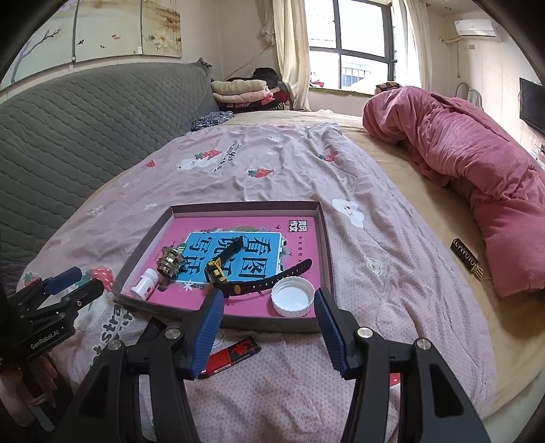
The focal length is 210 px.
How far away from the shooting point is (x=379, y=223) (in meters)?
0.35

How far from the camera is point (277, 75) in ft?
6.87

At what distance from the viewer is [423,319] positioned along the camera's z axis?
0.20 metres

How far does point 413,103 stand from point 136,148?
121.5 centimetres

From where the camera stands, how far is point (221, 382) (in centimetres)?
17.9

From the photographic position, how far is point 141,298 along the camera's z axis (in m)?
0.24

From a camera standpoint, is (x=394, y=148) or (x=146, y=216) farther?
(x=394, y=148)

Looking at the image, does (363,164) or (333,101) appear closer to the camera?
(363,164)

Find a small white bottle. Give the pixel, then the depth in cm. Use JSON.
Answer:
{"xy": [145, 284], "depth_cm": 25.0}

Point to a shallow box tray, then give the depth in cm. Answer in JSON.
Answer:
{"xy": [323, 235], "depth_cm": 31.4}

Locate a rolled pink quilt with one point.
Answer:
(477, 177)

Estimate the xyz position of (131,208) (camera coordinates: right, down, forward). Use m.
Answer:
(-0.364, -0.080, 0.455)

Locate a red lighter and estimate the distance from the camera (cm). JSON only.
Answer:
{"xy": [232, 354], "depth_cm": 20.1}

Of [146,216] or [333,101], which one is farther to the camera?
[333,101]

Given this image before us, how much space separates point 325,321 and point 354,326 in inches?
0.65

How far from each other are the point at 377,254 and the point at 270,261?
0.558 ft

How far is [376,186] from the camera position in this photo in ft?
1.41

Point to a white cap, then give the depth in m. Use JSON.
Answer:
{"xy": [293, 295], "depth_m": 0.240}

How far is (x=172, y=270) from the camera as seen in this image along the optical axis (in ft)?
0.89

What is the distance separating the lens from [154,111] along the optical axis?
0.87m

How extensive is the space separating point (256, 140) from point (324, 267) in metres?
0.64

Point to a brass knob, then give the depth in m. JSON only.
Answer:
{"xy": [169, 262], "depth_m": 0.269}

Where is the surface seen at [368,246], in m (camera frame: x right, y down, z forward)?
(0.158, 0.013, 0.311)
